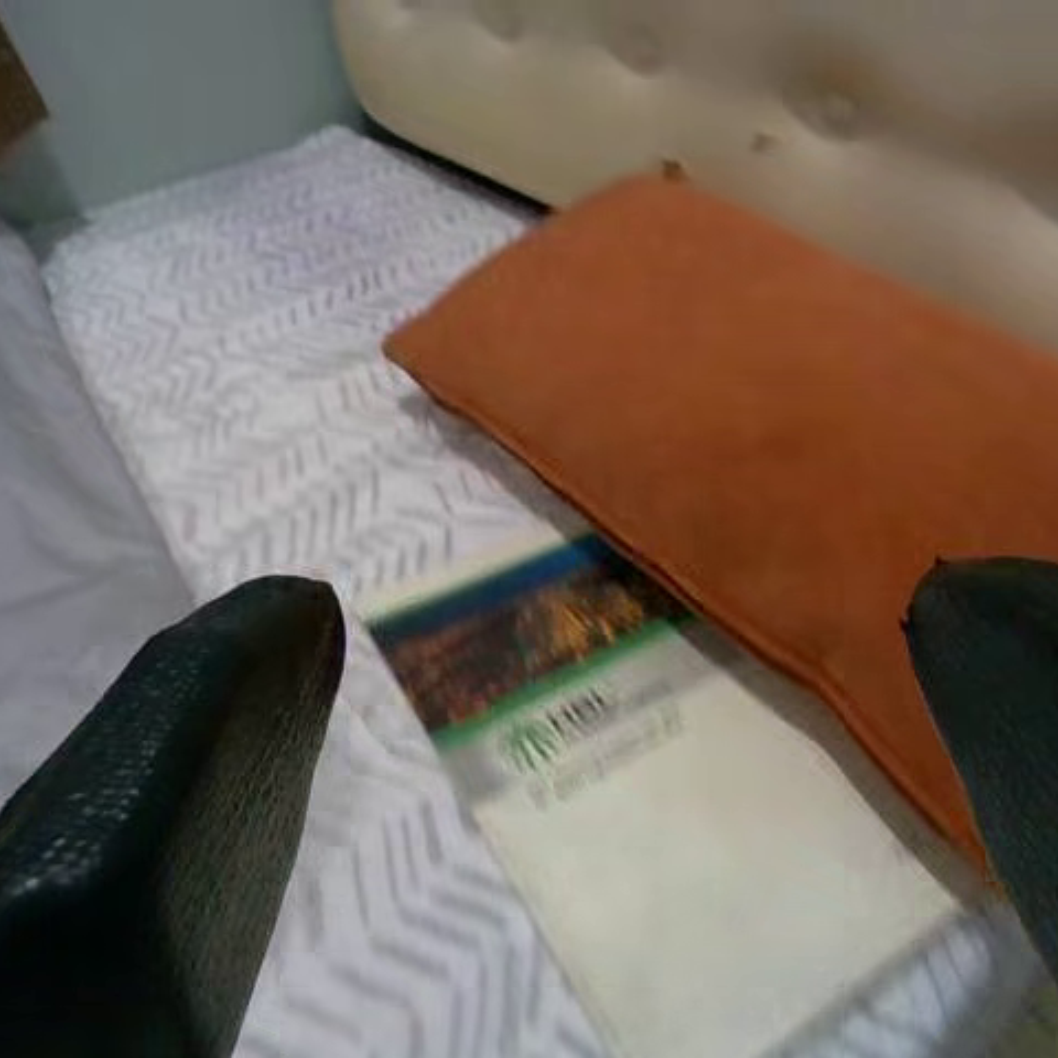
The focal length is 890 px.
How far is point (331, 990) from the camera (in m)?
0.35
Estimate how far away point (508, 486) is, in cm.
55.4
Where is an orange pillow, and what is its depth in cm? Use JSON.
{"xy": [785, 428], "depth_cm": 42.0}
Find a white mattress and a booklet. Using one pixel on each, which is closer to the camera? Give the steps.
White mattress: at (225, 303), depth ≈ 74.2 cm
Booklet: at (710, 876), depth ≈ 37.8 cm
Comparison: 37.8 < 74.2
Closer: booklet
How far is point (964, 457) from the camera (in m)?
0.39
